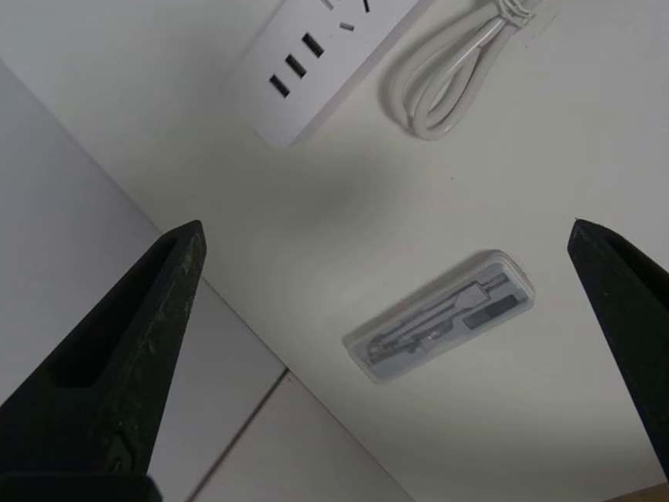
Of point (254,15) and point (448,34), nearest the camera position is point (448,34).
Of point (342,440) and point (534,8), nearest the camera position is point (534,8).
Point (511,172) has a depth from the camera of 262mm.
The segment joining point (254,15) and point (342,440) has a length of 300mm.
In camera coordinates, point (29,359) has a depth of 269mm.
